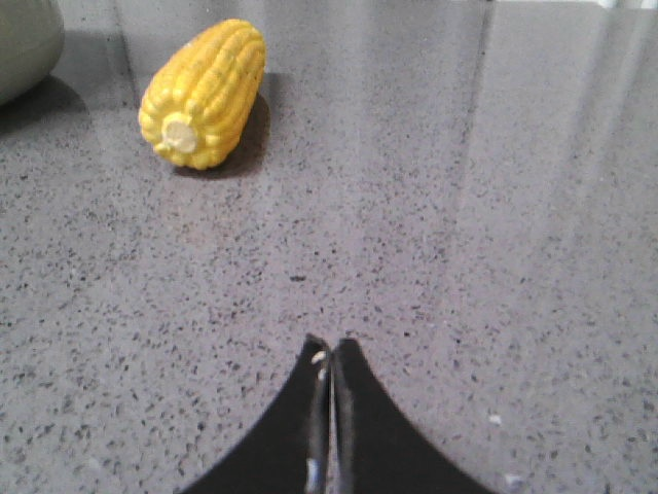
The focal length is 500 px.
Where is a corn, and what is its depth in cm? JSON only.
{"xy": [197, 102], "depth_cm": 24.2}
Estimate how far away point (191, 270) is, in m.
0.21
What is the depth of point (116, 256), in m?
0.21
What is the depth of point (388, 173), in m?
0.27
